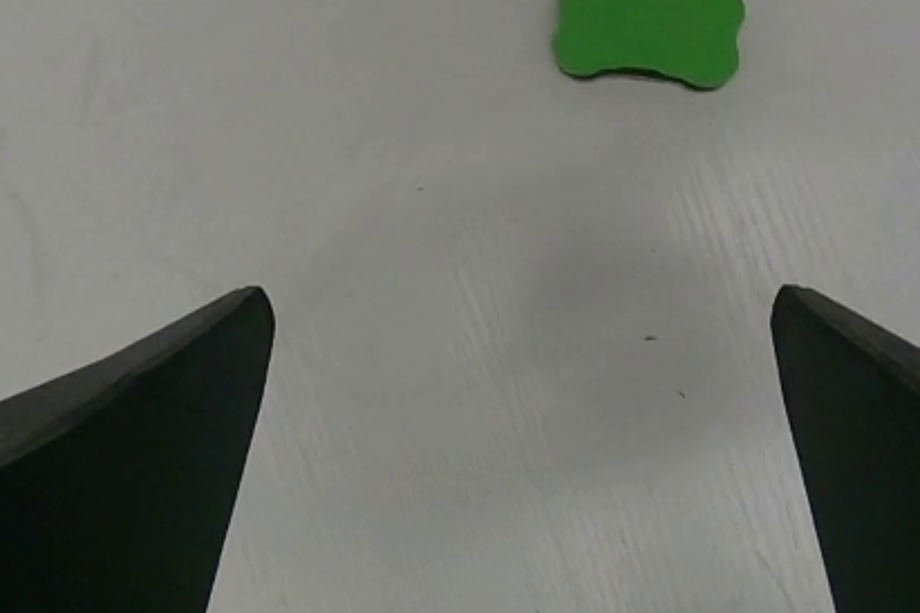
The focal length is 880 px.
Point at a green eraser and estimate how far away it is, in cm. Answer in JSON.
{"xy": [674, 32], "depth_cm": 33.5}
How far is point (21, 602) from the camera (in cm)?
7.9
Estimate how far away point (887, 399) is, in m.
0.105
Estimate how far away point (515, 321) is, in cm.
35.4
